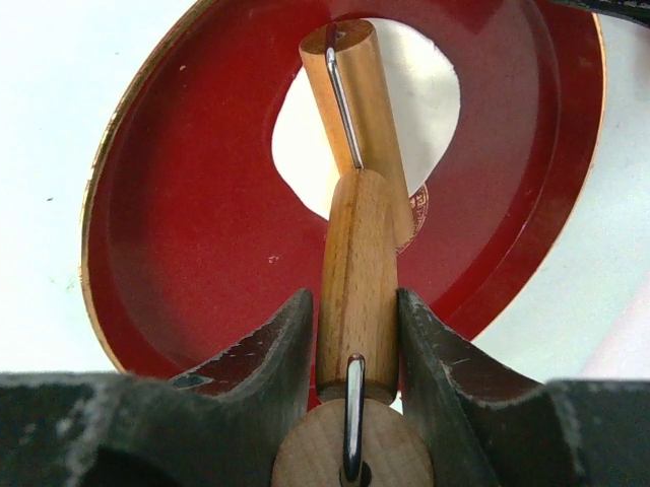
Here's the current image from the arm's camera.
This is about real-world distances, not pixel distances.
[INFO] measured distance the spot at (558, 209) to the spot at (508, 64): 4.8 inches.
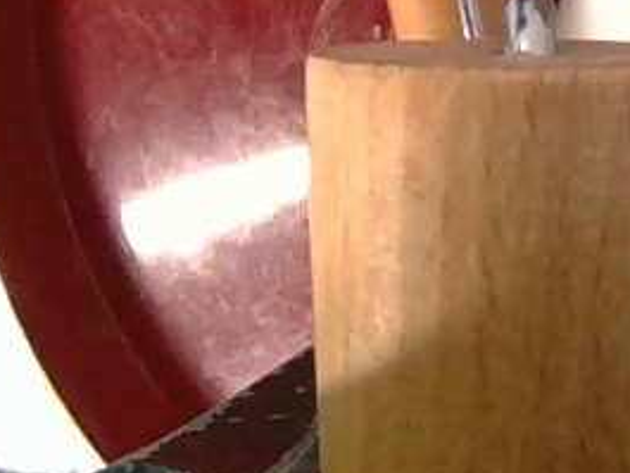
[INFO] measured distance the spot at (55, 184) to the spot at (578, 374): 11.0 inches.
